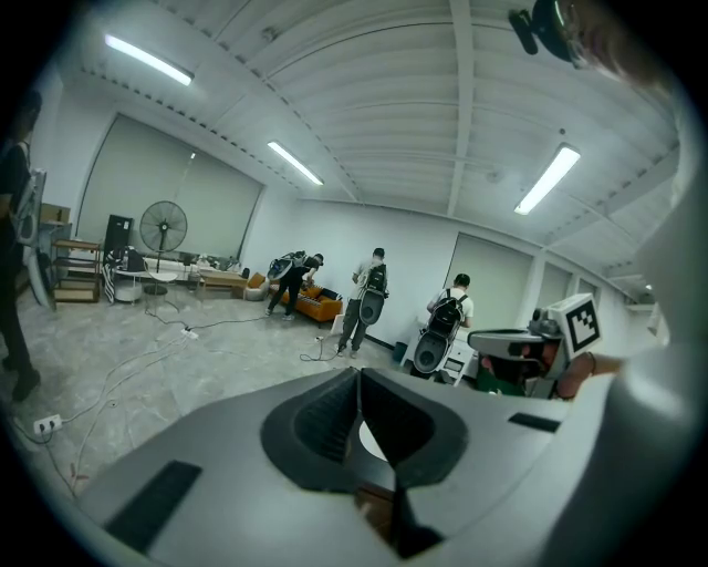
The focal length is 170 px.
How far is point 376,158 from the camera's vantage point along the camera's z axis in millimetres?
2141

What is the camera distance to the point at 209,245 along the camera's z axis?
3001 millimetres

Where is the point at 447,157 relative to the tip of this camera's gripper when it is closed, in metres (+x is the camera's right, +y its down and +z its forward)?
(1.048, -1.485, 1.391)

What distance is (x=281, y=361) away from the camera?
1.755m

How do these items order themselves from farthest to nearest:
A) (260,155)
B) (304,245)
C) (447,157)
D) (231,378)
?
1. (304,245)
2. (260,155)
3. (447,157)
4. (231,378)

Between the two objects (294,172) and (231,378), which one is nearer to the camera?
(231,378)

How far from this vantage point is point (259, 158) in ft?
9.323

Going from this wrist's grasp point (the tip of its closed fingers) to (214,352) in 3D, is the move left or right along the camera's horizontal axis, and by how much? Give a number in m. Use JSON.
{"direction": "left", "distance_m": 1.502}

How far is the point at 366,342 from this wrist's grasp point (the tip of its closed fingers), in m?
3.229

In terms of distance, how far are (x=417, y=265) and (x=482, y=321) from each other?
164.0 cm

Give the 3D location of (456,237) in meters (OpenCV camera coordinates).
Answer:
(1.940, -0.875, 2.863)

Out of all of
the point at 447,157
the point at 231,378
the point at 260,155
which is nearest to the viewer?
the point at 231,378

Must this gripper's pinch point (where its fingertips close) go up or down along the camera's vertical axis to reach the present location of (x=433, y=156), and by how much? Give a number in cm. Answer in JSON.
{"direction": "up", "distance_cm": 157.1}

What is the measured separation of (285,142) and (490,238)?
4020mm

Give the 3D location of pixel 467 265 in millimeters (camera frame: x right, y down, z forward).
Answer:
(2115, -339, 2798)

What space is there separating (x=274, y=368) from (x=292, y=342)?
665mm

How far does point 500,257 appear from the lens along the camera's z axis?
2.552 meters

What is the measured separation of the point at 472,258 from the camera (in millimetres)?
2762

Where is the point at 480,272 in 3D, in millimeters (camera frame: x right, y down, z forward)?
(2343, -191, 2692)

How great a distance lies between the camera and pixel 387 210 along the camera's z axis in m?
3.390

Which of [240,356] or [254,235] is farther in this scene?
[254,235]

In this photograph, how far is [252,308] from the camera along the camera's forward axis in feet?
9.498

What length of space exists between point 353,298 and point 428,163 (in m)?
2.164

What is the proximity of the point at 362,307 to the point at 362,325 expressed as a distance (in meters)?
0.314

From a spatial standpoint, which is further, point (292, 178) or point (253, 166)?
point (292, 178)

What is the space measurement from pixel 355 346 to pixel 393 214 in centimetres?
268.9

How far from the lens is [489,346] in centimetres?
19.0
